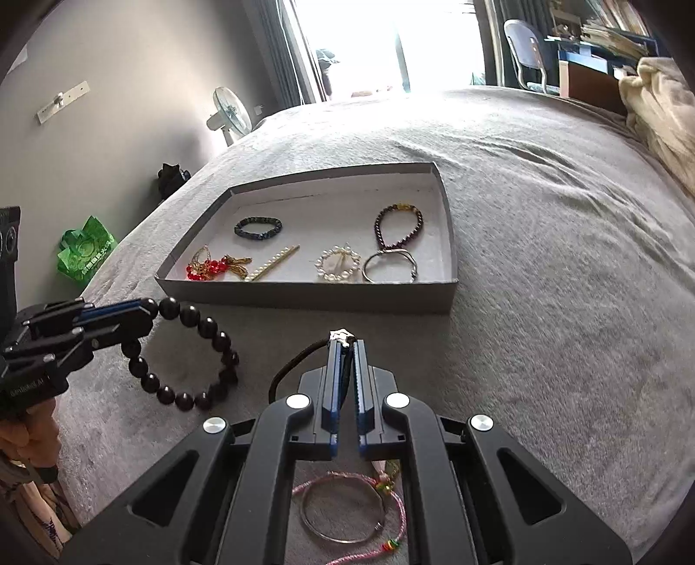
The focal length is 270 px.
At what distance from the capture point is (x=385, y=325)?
0.191m

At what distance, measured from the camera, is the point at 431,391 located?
0.491 ft

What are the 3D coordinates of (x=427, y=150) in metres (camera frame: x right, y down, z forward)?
(0.137, -0.222, 0.386)

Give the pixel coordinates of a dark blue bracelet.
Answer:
(259,228)

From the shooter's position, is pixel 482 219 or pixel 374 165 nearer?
pixel 482 219

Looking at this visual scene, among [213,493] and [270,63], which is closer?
[213,493]

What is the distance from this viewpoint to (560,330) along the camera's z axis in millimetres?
146

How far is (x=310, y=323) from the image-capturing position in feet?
0.677

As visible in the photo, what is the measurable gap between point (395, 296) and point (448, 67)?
8.725 feet

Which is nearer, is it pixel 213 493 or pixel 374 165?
pixel 213 493

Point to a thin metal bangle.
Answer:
(339, 517)

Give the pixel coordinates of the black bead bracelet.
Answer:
(187, 357)

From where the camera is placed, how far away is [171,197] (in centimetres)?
52.9

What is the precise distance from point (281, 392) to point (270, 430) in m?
0.112

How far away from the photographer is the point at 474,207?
0.853ft

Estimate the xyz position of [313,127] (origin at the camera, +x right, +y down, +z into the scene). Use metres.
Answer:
(-0.083, -0.425, 0.631)

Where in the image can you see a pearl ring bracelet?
(338, 263)

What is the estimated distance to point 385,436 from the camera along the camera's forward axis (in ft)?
0.229

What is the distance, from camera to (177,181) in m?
1.204

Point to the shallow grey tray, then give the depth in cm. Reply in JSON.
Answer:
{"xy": [304, 296], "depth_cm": 20.0}

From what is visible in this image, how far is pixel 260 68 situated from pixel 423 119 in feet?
7.653

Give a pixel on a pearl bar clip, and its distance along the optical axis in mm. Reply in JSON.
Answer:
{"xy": [272, 263], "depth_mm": 263}

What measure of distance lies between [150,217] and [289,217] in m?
0.396
